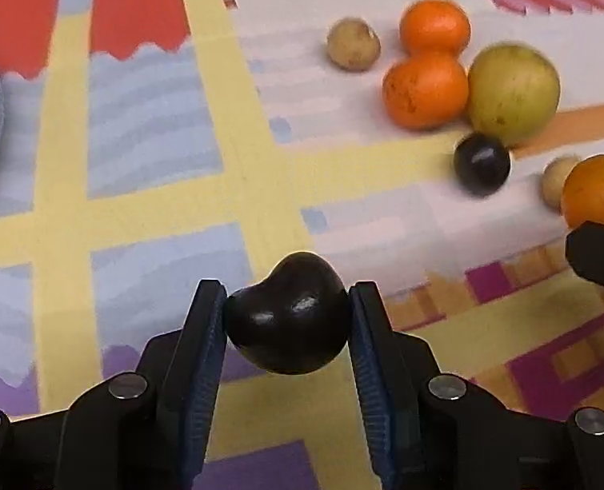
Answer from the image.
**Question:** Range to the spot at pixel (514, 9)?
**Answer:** The spot at pixel (514, 9) is at a depth of 30.8 centimetres.

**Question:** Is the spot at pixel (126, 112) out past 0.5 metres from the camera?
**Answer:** No.

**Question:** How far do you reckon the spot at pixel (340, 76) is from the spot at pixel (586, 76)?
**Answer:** Measured point to point, the spot at pixel (340, 76) and the spot at pixel (586, 76) are 17.2 centimetres apart.

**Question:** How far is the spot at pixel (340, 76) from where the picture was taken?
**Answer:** The spot at pixel (340, 76) has a depth from the camera of 24.6 centimetres.

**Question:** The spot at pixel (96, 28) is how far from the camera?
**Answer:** The camera is separated from the spot at pixel (96, 28) by 25.7 centimetres.

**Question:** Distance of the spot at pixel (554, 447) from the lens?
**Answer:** Looking through the camera, the spot at pixel (554, 447) is about 7.0 centimetres away.

